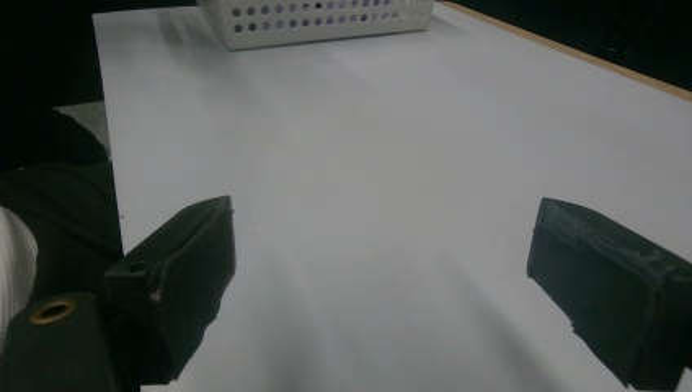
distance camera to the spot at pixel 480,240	0.20 meters
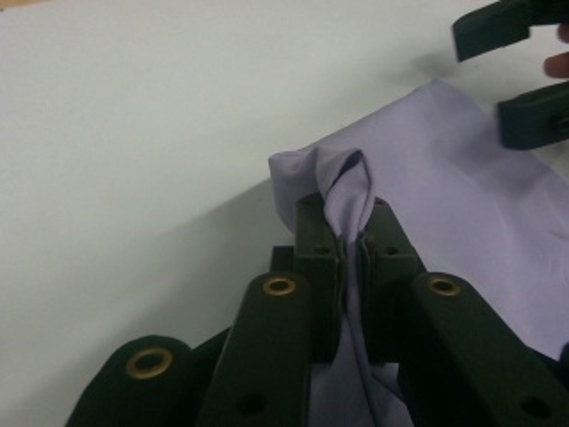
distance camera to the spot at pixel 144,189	0.16 meters
